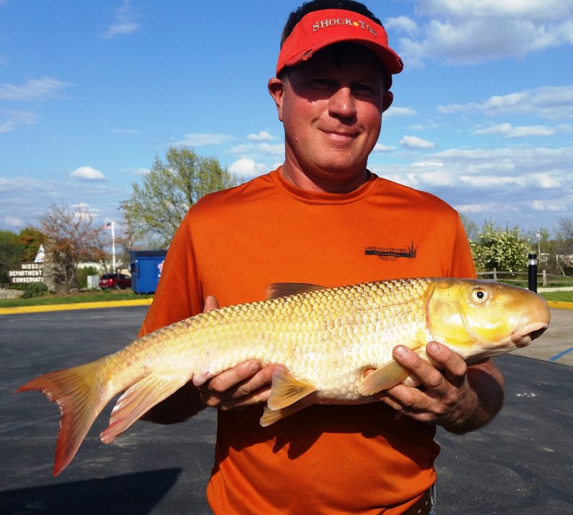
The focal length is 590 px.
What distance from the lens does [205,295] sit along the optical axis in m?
2.57

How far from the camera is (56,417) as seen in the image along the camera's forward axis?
7.44m

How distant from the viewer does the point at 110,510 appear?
16.0ft

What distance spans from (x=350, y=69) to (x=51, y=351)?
11659 mm

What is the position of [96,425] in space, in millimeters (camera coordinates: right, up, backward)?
(-2292, -2033, -7125)

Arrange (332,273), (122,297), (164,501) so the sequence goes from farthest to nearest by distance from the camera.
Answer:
1. (122,297)
2. (164,501)
3. (332,273)

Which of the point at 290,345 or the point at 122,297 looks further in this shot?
the point at 122,297

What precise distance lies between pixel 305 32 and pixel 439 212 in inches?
38.1

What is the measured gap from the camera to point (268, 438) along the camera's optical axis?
7.35ft

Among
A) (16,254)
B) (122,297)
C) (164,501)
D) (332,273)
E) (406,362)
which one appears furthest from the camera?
(16,254)

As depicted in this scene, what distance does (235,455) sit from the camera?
229cm

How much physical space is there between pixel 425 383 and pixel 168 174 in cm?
4729

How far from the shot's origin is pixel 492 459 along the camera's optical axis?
19.3 ft

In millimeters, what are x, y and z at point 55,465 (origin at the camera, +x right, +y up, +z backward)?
(-799, -720, -2045)

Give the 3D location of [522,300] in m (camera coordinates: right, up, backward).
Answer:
(0.90, -0.17, -2.25)

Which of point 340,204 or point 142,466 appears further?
point 142,466

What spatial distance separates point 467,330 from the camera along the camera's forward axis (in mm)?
2234

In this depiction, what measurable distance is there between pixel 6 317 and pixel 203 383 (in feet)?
69.6

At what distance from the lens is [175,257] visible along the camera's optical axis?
8.30 ft

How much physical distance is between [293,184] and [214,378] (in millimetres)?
923

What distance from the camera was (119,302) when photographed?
25656 millimetres

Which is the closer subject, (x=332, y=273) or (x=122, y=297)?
(x=332, y=273)

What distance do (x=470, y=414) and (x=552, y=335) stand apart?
13.0 meters
